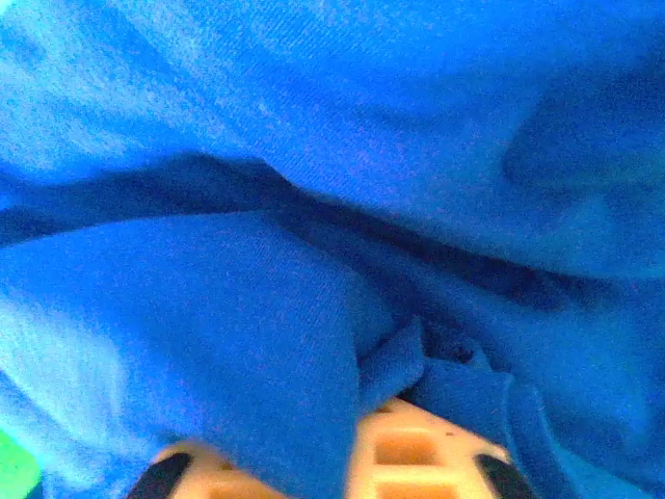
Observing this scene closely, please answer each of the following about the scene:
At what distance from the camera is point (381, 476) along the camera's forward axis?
0.191 ft

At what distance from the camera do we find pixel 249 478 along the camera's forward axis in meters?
0.06

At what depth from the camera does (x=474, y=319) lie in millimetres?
100

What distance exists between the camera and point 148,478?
58 millimetres

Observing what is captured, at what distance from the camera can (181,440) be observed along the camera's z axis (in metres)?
0.06

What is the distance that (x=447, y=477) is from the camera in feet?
0.19
